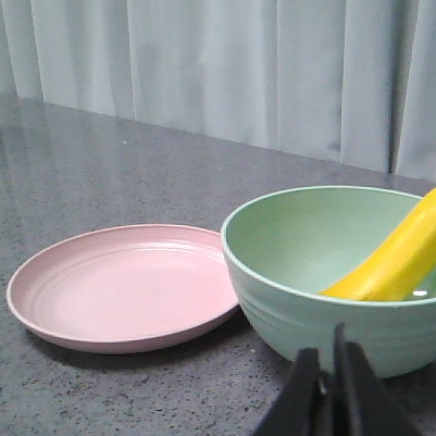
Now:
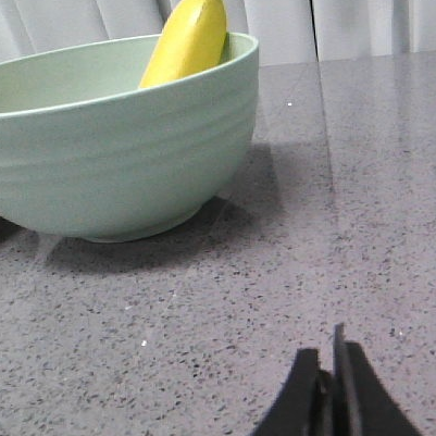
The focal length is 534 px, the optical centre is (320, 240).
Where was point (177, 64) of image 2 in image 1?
[422, 240]
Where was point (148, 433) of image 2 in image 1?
out of view
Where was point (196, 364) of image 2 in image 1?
out of view
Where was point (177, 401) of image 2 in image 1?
out of view
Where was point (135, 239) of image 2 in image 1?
hidden
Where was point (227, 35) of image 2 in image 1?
out of view
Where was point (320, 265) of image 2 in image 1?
out of view
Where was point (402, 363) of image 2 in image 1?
out of view
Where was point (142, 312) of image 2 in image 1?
out of view
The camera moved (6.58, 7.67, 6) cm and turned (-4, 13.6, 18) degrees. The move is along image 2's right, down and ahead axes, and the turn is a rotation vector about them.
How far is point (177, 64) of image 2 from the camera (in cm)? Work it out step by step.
Same point in image 1: (422, 240)
Lens distortion: small
Corrected for the turn = (422, 240) rotated by (4, -13.6, -18) degrees = (285, 192)
Parallax in y = 192 - 64 = 128 px
Pixels from centre = 192 - 240 = -48 px
Depth = (focal length × move down - pixels from centre × move ahead) / parallax = (534 × 7.67 - (-48) × 6) / 128 = (4095.78 - (-288)) / 128 = 4383.78 / 128 = 34.2 cm
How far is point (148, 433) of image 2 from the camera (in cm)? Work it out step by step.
Same point in image 1: out of view, so can't triangulate
Depth by eye ≈ 19.8 cm
